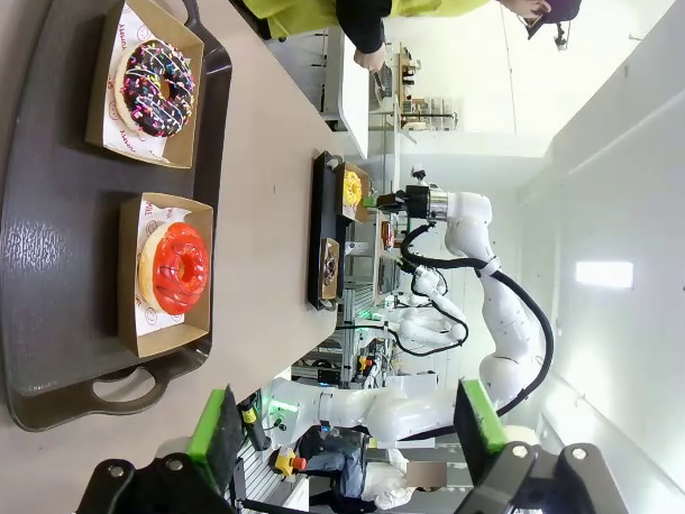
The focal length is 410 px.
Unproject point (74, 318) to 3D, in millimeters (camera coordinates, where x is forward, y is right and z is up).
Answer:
(282, -221, -50)

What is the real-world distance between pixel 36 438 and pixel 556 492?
1.106 feet

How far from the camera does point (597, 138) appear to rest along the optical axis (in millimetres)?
2868

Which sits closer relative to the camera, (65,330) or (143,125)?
(65,330)

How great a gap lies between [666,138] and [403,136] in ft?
9.663

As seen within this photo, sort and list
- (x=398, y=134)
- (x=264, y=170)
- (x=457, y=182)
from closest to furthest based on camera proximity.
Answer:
(x=264, y=170) → (x=398, y=134) → (x=457, y=182)

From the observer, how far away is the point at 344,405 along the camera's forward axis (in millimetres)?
1090

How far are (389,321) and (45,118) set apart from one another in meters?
2.755

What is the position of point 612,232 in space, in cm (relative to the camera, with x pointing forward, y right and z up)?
(265.8, 208.3, 19.0)

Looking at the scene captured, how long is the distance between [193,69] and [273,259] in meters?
0.403

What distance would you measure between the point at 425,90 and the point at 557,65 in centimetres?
157.4

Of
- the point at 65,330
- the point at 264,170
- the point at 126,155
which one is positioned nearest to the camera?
the point at 65,330

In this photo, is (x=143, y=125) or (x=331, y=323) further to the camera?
(x=331, y=323)

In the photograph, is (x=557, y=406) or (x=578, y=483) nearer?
(x=578, y=483)

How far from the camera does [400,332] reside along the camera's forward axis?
2724 millimetres

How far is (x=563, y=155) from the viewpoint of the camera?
3.643 meters

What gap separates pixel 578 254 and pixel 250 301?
349.0 cm

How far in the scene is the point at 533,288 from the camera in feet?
14.149

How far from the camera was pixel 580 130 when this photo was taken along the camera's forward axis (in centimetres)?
321.4

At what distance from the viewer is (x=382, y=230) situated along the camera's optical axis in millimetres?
2829

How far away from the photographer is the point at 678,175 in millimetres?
1770

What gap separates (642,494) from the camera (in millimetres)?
1674

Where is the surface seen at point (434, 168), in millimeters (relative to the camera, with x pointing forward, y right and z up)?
(4539, 1054, 1016)
